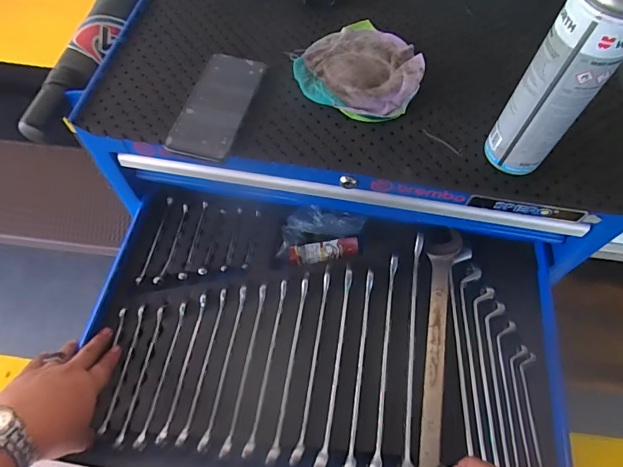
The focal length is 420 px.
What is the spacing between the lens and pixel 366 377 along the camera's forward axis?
0.521 meters

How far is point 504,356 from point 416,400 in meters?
0.133

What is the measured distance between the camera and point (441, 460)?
1.530 feet

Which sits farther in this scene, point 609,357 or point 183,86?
point 609,357

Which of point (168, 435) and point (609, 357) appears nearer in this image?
point (168, 435)

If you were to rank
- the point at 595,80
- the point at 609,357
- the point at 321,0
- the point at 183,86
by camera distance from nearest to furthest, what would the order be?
the point at 595,80
the point at 183,86
the point at 321,0
the point at 609,357

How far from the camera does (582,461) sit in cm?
119.3

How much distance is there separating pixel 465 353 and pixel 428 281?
0.336ft

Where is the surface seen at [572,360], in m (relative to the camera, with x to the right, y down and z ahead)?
(0.879, 0.428, 1.425)

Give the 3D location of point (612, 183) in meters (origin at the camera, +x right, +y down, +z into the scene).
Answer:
(0.342, -0.057, 0.480)

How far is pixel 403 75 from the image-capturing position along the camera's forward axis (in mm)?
521

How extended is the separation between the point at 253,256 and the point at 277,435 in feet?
0.772

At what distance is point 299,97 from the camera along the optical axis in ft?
1.744

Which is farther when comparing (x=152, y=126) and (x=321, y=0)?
(x=321, y=0)

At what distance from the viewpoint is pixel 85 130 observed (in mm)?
516

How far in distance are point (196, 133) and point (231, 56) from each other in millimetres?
139

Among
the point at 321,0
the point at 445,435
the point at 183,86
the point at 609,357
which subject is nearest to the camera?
the point at 445,435

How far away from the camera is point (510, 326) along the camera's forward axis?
0.561 metres

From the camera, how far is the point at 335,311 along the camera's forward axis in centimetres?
56.2

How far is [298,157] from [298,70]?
0.437ft

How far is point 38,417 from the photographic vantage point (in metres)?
0.378

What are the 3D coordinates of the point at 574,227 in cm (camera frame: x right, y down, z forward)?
(32.1, -0.8, 51.7)

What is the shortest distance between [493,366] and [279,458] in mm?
286
